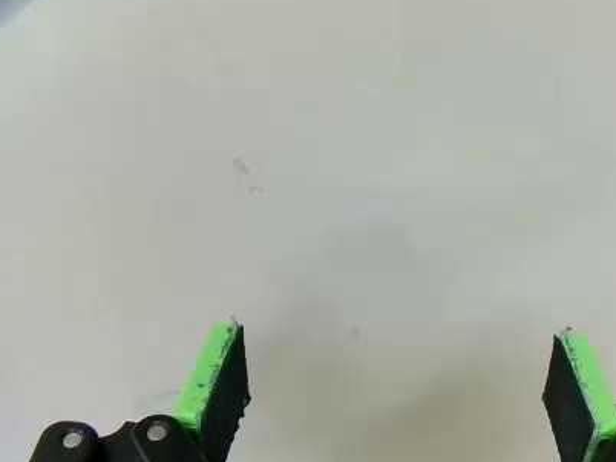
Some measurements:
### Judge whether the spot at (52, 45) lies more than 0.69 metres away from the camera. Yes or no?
No

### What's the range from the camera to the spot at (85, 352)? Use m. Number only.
0.277

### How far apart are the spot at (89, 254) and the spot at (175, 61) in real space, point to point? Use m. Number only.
0.110

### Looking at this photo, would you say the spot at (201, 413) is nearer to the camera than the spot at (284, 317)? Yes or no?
Yes

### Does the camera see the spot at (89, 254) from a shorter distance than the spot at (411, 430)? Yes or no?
No

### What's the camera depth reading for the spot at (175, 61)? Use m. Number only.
0.273

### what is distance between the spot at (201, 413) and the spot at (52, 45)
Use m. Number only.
0.273

